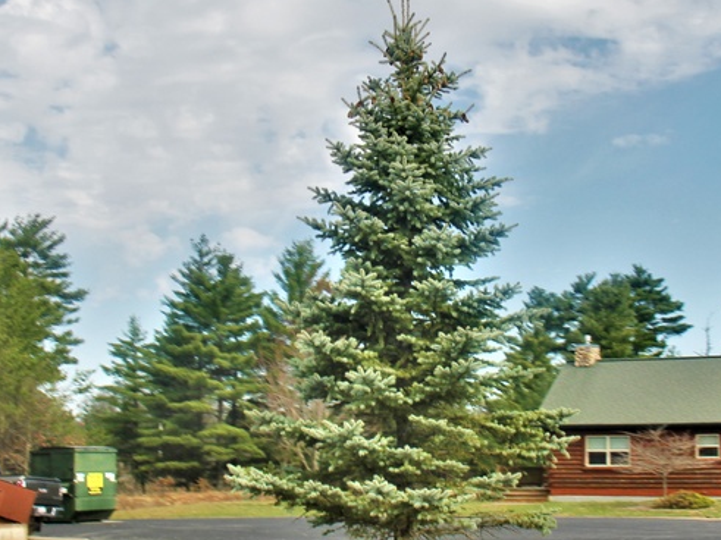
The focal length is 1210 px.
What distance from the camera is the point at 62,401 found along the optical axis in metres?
66.9

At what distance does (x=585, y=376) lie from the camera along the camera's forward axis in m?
52.0

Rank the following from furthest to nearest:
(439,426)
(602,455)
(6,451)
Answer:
(6,451)
(602,455)
(439,426)

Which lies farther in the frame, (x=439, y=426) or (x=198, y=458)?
(x=198, y=458)

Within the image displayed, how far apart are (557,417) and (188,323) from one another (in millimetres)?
54736

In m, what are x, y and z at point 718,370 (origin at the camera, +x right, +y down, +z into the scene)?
(14.92, 4.19, 50.54)

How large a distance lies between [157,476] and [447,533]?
2089 inches

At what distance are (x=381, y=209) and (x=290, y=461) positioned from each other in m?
2.40

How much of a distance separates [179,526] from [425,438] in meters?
23.9

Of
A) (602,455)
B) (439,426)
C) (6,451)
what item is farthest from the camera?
(6,451)

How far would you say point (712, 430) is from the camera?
4754cm

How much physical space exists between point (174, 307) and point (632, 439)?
86.7ft

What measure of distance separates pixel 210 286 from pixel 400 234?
53399mm

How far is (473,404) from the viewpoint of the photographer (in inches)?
392

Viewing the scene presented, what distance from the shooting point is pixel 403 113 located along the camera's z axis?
10.5m

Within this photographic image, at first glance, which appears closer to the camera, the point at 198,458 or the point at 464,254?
the point at 464,254

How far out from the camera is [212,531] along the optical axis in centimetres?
2971

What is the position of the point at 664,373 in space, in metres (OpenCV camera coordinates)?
(12.83, 4.37, 51.21)

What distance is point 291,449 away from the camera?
10666mm

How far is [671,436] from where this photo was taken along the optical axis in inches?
1839

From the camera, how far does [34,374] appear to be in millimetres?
54235

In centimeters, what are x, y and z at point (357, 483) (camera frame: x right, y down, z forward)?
(-2, 163, 925)

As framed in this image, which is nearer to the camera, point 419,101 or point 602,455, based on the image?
point 419,101
